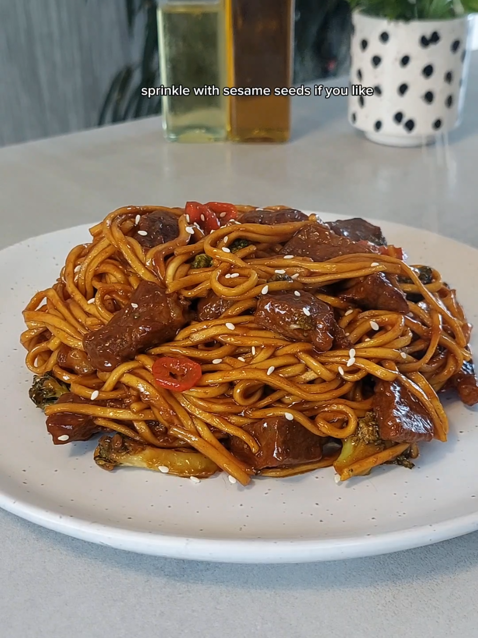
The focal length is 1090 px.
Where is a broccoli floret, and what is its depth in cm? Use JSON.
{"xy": [151, 458], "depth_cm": 42.9}
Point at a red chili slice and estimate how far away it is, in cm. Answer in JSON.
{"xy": [176, 373], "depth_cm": 45.7}
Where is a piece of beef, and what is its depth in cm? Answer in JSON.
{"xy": [136, 327], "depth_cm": 45.3}
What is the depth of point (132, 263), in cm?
48.7
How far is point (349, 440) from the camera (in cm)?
43.7
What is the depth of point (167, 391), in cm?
45.8
